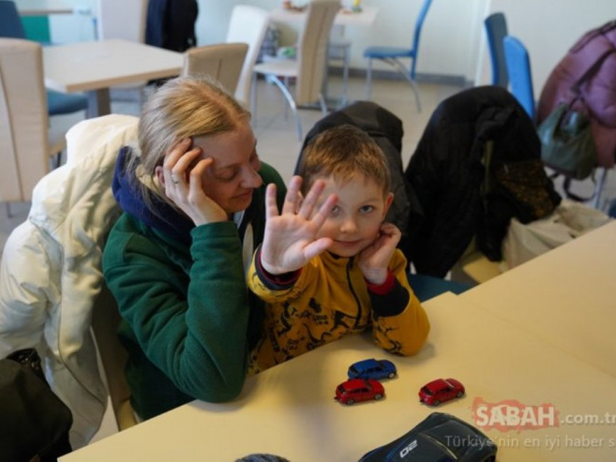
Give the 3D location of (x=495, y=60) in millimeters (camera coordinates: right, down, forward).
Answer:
(1019, -928, 3462)

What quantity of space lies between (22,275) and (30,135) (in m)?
1.81

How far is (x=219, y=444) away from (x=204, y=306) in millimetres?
210

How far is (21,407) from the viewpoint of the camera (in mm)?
975

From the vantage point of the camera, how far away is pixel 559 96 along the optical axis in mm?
3080

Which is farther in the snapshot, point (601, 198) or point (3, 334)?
point (601, 198)

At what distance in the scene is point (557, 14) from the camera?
509 cm

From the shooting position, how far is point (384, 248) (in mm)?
1051

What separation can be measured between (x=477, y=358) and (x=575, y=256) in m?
0.57

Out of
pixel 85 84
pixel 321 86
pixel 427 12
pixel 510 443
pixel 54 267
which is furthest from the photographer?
pixel 427 12

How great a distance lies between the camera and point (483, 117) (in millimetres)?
1912

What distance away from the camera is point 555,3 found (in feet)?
16.5

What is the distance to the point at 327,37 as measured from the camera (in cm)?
458

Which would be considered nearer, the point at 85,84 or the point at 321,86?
the point at 85,84

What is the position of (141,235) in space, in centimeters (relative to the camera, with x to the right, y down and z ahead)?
(-29, 1, 111)

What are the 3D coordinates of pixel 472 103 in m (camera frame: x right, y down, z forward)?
(0.49, -0.38, 1.91)

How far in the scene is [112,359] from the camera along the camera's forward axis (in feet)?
4.32

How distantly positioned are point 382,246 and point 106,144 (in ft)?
1.87

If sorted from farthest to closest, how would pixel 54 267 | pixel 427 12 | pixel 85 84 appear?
pixel 427 12 > pixel 85 84 > pixel 54 267

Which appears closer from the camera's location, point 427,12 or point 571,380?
point 571,380

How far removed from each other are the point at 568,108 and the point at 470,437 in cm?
249

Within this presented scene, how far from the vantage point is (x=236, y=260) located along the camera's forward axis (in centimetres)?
102

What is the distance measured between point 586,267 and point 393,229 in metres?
0.65
